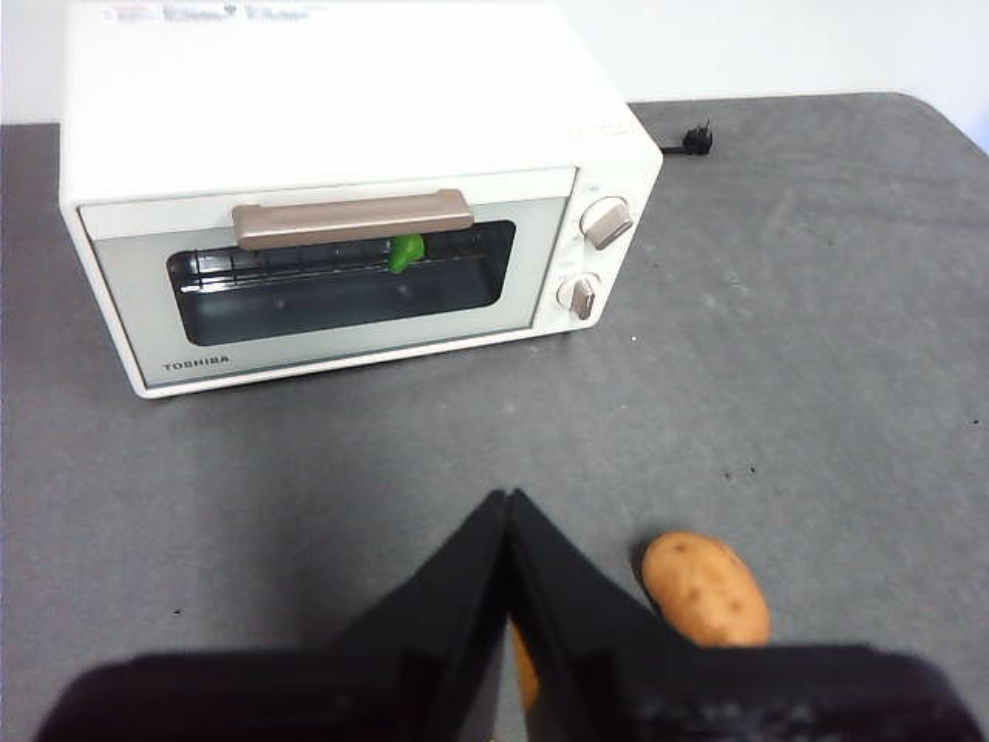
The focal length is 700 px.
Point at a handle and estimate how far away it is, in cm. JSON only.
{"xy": [263, 228], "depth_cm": 38.3}
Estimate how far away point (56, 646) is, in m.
0.418
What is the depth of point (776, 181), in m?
0.854
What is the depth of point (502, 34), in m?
0.534
